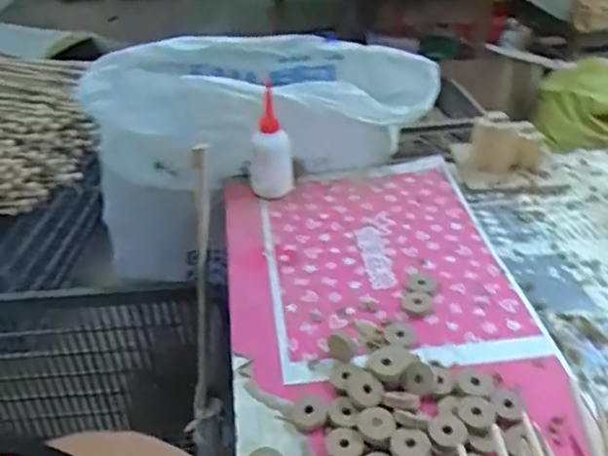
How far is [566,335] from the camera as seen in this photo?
684 mm

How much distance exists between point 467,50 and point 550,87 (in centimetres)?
33.7

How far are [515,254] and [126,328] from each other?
76.2cm

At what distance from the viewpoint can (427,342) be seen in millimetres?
679

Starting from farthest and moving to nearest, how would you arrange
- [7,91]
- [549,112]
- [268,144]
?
[549,112]
[7,91]
[268,144]

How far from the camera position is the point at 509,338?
26.71 inches

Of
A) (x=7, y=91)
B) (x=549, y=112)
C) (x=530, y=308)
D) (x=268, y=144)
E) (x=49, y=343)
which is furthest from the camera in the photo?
(x=549, y=112)

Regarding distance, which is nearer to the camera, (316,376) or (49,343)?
(316,376)

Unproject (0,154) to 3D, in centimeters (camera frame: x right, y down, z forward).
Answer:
(-67.1, -16.3, 135.7)

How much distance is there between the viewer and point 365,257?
0.795 metres

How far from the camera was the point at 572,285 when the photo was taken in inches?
29.60

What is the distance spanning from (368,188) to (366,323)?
27.9cm

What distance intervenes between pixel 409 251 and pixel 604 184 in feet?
1.120

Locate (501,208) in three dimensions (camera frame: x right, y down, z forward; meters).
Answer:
(0.283, -0.029, 0.882)

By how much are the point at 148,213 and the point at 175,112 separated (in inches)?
7.34

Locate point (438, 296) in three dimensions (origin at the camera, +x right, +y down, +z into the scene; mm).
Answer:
(162, 82, 735)

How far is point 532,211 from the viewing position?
868 mm

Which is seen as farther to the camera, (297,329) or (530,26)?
(530,26)

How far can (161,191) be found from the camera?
1002mm

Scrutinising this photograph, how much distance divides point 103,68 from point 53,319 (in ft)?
1.608

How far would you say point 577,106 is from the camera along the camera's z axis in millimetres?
1916

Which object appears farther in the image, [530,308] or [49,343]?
[49,343]

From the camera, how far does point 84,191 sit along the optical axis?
5.896ft
